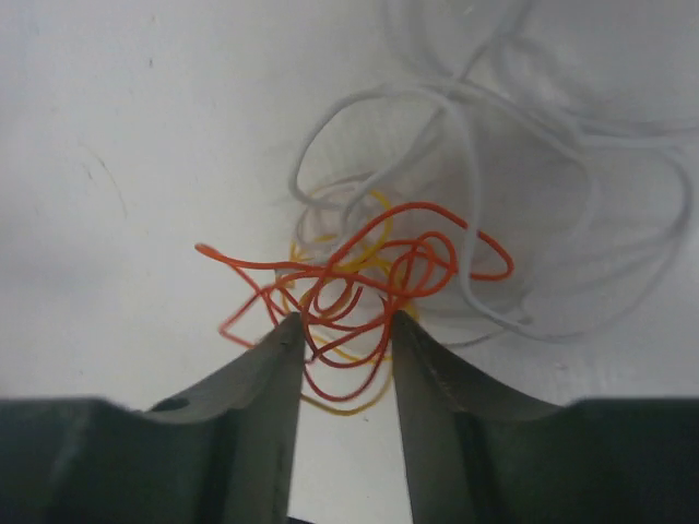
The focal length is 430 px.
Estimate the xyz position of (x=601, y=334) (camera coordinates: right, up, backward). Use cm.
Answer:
(7.6, -2.0, -12.8)

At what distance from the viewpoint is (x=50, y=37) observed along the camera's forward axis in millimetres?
204

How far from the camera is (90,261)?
0.268 m

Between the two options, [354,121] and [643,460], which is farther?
[354,121]

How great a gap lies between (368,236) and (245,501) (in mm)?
101

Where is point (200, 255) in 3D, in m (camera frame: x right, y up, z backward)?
(-0.074, 0.006, -0.210)

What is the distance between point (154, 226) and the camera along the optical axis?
0.220m

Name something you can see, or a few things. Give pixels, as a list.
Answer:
- cables (371,273)

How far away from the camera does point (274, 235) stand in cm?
17.9

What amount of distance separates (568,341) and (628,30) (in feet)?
0.283

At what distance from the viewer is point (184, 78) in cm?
17.1

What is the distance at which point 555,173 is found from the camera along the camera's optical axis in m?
0.117

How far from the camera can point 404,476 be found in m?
0.197

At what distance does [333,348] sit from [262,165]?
3.23 inches

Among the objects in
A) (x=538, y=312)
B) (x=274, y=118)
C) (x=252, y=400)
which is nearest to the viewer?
(x=252, y=400)

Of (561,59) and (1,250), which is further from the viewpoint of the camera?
(1,250)

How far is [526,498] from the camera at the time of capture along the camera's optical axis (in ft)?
0.145

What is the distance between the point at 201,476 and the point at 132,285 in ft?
0.749
